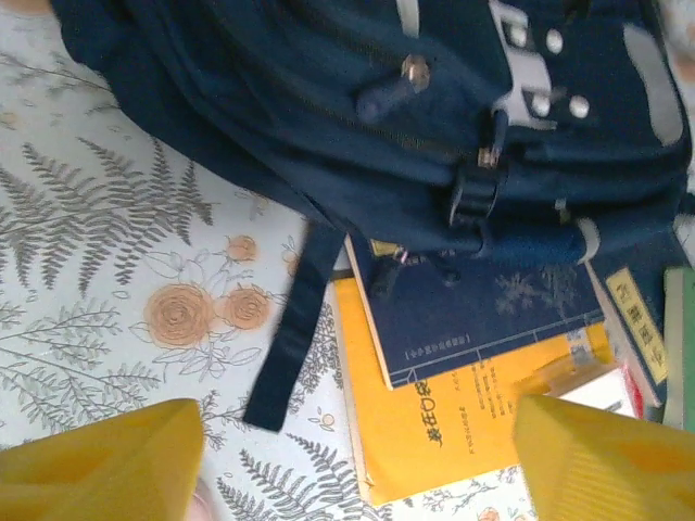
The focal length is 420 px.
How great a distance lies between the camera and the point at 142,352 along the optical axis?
0.25 metres

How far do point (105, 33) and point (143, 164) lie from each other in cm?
7.8

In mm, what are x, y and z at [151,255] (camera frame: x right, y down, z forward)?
(-126, -4, 266)

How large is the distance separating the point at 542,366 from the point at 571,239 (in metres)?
0.10

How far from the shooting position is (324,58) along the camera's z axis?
0.21 m

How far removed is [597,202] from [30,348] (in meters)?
0.37

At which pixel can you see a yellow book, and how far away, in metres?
(434,435), 0.275 metres

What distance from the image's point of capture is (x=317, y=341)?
0.28 m

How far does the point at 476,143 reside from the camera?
0.24 m

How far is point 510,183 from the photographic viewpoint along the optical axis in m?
0.26

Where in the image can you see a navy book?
(489,315)

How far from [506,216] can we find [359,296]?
0.11 meters

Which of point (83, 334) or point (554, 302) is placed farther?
point (554, 302)

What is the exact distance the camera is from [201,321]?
266 millimetres

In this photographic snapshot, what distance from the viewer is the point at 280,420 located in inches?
10.49

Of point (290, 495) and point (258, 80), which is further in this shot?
point (290, 495)

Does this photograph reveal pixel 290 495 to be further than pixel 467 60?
Yes

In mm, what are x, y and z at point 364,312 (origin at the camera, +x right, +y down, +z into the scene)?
(9, 34, 283)

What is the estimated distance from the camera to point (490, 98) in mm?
246
